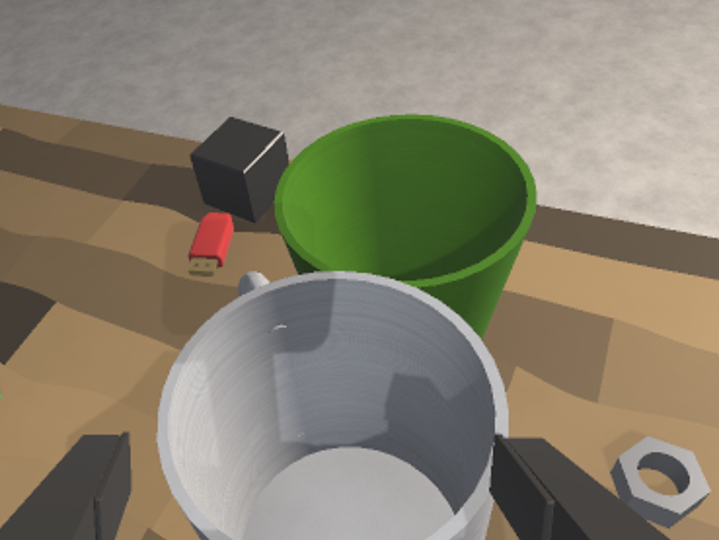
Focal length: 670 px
| camera range to the cup located at (x=412, y=207) | 30.1 centimeters |
| camera range to the mug located at (x=338, y=466) | 27.3 centimeters |
| camera range to the nut located at (x=669, y=466) | 26.8 centimeters |
| camera range to the plug located at (x=211, y=244) | 35.2 centimeters |
| camera range to the point at (x=371, y=28) | 181.8 centimeters |
| camera range to the point at (x=682, y=166) | 138.2 centimeters |
| depth at the point at (x=404, y=104) | 158.0 centimeters |
| depth of the point at (x=119, y=12) | 201.1 centimeters |
